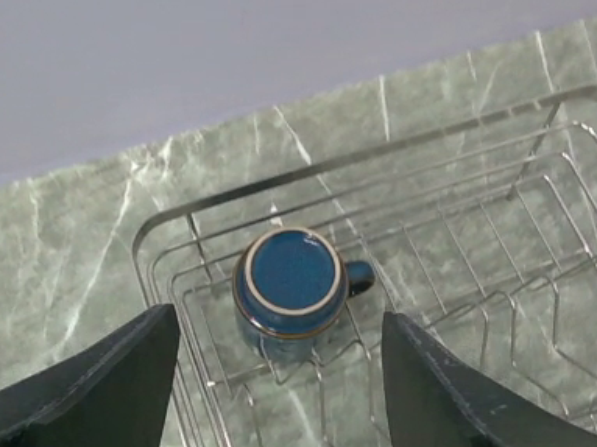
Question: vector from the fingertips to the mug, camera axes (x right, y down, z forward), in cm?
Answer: (0.1, 0.0, 16.7)

